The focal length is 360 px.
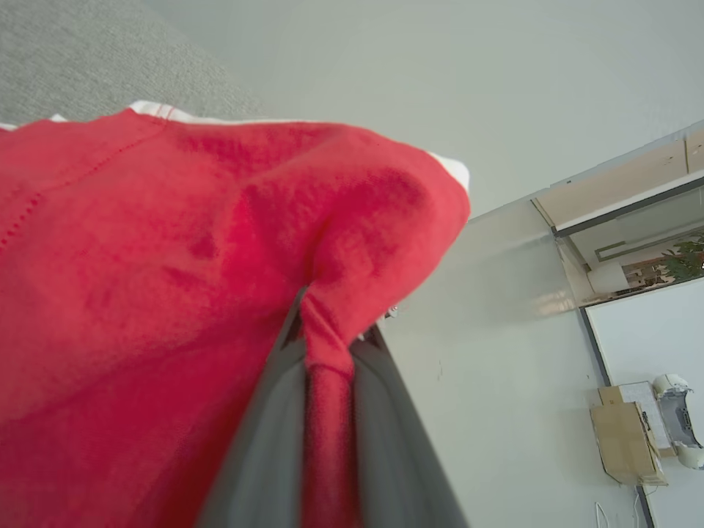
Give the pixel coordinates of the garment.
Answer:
[103, 292]

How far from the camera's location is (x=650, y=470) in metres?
2.06

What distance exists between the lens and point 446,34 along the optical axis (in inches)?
20.98

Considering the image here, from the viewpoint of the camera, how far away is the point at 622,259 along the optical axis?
11.822 ft

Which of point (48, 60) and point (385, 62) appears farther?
point (385, 62)

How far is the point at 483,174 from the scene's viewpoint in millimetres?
760

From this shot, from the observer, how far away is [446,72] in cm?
58.4

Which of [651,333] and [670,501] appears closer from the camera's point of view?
[670,501]

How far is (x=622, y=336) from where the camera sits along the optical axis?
2749mm

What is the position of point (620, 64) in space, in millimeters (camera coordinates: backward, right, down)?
(-568, 404, -302)

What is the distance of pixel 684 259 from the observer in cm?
334.6

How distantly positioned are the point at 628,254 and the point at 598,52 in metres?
3.76

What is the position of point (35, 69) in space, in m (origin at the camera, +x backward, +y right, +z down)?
(-0.135, -0.133, -0.082)

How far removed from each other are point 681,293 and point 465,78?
9.878ft

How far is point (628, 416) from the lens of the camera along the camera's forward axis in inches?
88.04

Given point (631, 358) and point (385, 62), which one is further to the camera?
point (631, 358)

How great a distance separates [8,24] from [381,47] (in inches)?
20.00

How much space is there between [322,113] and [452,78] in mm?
218
